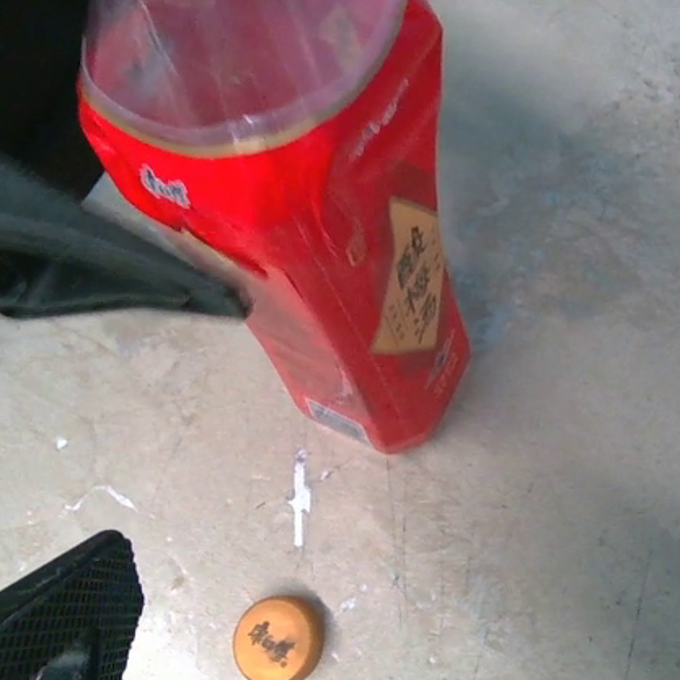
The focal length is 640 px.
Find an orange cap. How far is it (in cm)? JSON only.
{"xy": [278, 641], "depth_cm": 22.0}
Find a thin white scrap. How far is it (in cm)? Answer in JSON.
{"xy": [302, 496], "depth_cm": 25.1}
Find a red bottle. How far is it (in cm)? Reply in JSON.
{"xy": [260, 95], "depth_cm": 9.9}
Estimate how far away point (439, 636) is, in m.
0.22
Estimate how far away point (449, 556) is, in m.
0.23
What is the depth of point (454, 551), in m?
0.23
